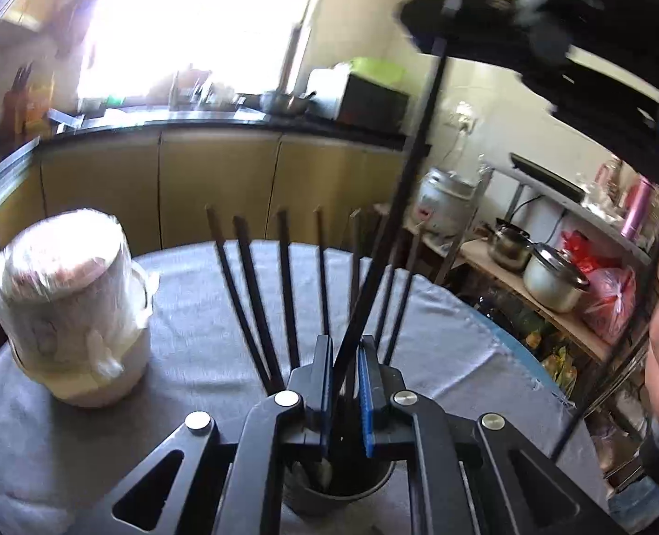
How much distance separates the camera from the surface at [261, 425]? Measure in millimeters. About 64 millimeters
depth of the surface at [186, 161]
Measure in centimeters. About 78.8 centimeters
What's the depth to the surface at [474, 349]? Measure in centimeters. About 41.2 centimeters
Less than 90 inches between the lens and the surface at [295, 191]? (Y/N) Y
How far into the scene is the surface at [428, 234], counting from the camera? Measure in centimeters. About 113.6 centimeters
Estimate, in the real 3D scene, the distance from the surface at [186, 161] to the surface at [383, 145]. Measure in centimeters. About 85.1 centimeters
